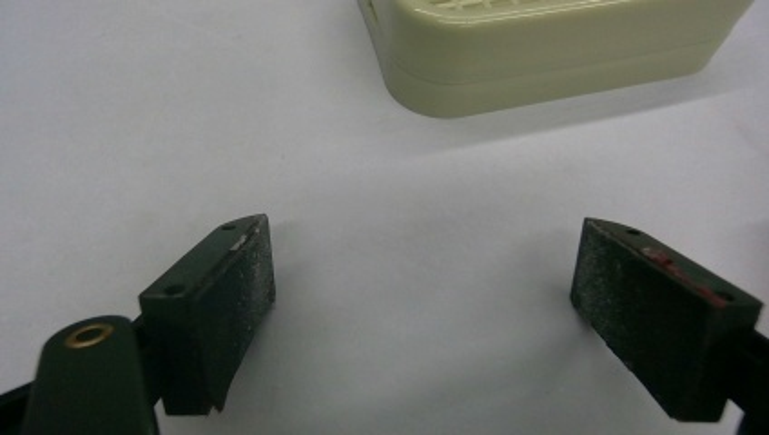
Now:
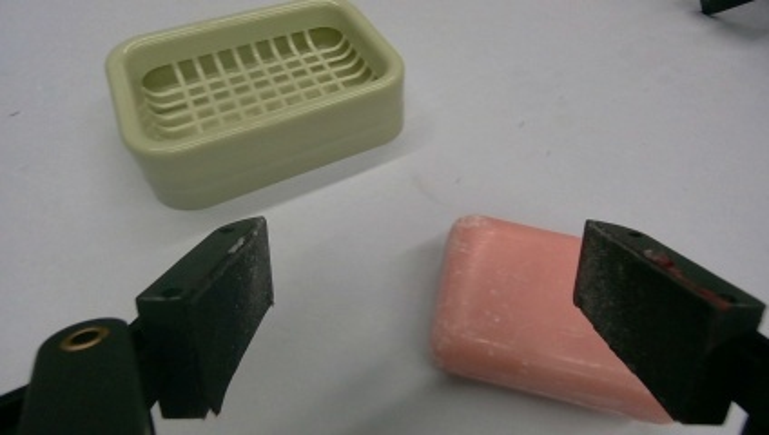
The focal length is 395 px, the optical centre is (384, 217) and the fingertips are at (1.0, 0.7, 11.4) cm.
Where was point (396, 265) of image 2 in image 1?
[729, 242]
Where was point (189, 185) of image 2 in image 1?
[452, 81]
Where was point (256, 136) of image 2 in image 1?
[565, 24]
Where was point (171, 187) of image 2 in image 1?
[429, 78]
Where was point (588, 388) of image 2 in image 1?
out of view
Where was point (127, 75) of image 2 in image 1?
out of view
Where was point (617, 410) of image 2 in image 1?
out of view
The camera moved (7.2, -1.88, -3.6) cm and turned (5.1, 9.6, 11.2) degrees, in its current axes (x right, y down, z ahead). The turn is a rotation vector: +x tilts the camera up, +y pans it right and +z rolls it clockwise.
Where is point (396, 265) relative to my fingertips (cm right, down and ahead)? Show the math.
In image 1: (729, 242)
Lens distortion: small
Without the rotation = (729, 242) rotated by (-5.1, -9.6, -11.2) degrees = (629, 218)
Disparity in x = 629 - 396 = 233 px
Pixels from centre = 629 - 384 = 245 px
Depth = (focal length * move right - pixels from centre * move ahead) / disparity = (395 * 7.2 - 245 * (-3.6)) / 233 = (2844 - (-882)) / 233 = 3726 / 233 = 16.0 cm
Right of the camera = (x - centre x) * depth / focal length = (396 - 384) * 16.0 / 395 = 0.5 cm
Down from the camera = (y - centre y) * depth / focal length = (265 - 217) * 16.0 / 395 = 1.9 cm
From the fingertips = (right, down, depth) - fingertips = (0.5, 1.9, 16.0) - (1.0, 0.7, 11.4) = (-0.5, 1.2, 4.6) cm
Between the fingers? no
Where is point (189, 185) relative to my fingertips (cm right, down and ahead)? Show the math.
In image 1: (452, 81)
Lens distortion: small
Without the rotation = (452, 81) rotated by (-5.1, -9.6, -11.2) degrees = (361, 116)
Disparity in x = 361 - 189 = 172 px
Pixels from centre = 361 - 384 = -23 px
Depth = (focal length * move right - pixels from centre * move ahead) / disparity = (395 * 7.2 - (-23) * (-3.6)) / 172 = (2844 - 82.8) / 172 = 2761.2 / 172 = 16.1 cm
Right of the camera = (x - centre x) * depth / focal length = (189 - 384) * 16.1 / 395 = -7.9 cm
Down from the camera = (y - centre y) * depth / focal length = (185 - 217) * 16.1 / 395 = -1.3 cm
From the fingertips = (right, down, depth) - fingertips = (-7.9, -1.3, 16.1) - (1.0, 0.7, 11.4) = (-8.9, -2.0, 4.7) cm
Between the fingers? no
